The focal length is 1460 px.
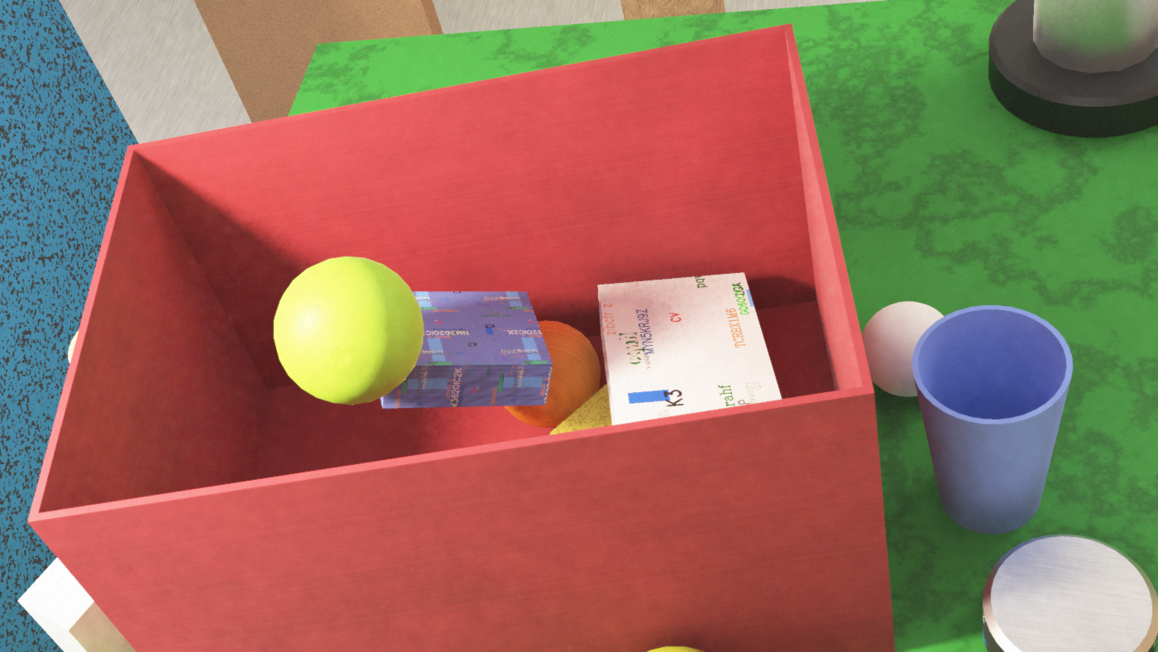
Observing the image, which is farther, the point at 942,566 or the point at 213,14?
the point at 213,14

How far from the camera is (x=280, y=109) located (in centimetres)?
264.5

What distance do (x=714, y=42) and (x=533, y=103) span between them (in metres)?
0.106

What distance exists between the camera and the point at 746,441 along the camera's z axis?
633 millimetres

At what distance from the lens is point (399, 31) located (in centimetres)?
246.8

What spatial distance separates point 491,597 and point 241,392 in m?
0.295

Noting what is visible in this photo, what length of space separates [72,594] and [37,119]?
22.07 inches

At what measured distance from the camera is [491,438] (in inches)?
36.24

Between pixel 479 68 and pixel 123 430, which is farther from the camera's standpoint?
pixel 479 68

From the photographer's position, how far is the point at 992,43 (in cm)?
103.0

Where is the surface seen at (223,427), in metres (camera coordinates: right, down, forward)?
(-0.219, 0.062, 0.899)

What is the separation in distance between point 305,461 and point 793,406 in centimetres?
42.1

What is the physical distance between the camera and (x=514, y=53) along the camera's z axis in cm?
119.0

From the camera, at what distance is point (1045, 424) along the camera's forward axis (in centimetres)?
72.8

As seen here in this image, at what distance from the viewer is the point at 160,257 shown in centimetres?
84.5

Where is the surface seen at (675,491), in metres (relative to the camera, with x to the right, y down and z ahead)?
(0.043, 0.074, 0.658)

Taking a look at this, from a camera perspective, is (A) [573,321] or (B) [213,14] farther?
(B) [213,14]
